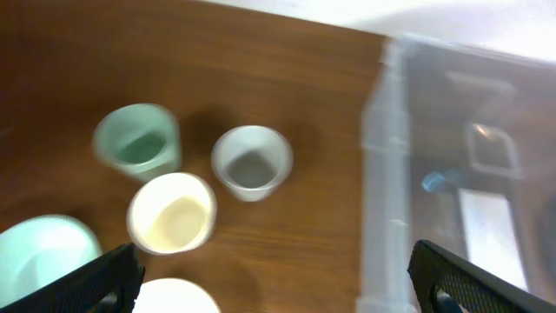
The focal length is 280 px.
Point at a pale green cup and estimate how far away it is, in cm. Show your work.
Position in the image: (135, 140)
Edge pixels: (133, 105), (139, 179)
Apparent size = √((139 − 133)² + (179 − 105)²) = 74 px
True size ≈ 8.5 cm
Distance from the camera = focal length × true size / apparent size = 280 × 8.5 / 74 = 32.2 cm
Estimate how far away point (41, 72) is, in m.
0.422
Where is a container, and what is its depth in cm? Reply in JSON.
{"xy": [458, 127], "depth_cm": 44.9}
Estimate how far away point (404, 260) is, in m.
0.228
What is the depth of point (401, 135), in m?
0.276
